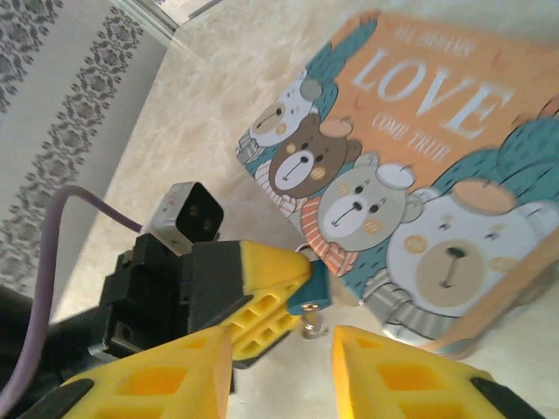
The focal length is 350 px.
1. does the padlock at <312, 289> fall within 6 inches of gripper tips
Yes.
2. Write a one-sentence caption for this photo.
A robot gripper holds a small teal object with a metal piece beside a box decorated with cartoon bears.
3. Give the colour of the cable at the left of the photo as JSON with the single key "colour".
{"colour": "purple"}
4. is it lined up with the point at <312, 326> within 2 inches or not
No.
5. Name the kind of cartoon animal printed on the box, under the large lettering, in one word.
bears
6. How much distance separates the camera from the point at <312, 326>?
About 9.6 inches from the camera.
